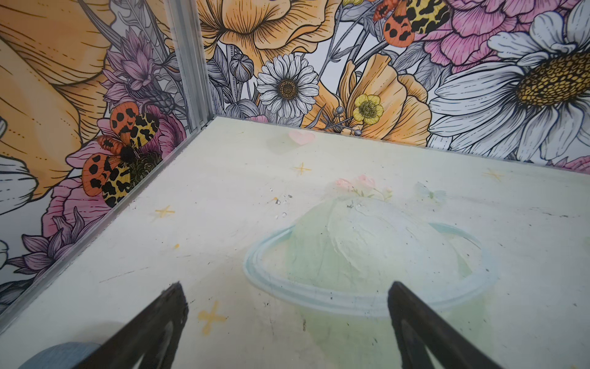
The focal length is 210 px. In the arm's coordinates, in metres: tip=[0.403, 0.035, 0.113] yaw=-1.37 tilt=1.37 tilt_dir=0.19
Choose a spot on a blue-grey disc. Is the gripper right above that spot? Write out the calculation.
Blue-grey disc: at (60, 351)
Where the gripper would land: (278, 362)
Offset right in the image ≈ -0.140 m
Offset up in the image ≈ -0.001 m
Image right, in the arm's axes = (cos(yaw), sin(yaw)) = (cos(-1.37), sin(-1.37)) = (0.199, -0.980)
Image up, in the arm's axes = (-sin(yaw), cos(yaw)) = (0.980, 0.199)
Move = offset right · image right + offset up · image up = -0.140 · (0.199, -0.980) + (-0.001) · (0.980, 0.199) = (-0.029, 0.137) m
Goal = tip + move = (0.403, 0.035) + (-0.029, 0.137) = (0.374, 0.172) m
Length of the move = √((-0.029)² + 0.137²) = 0.140 m
Lined up (within 0.02 m)? 0.140 ≥ 0.02, so no
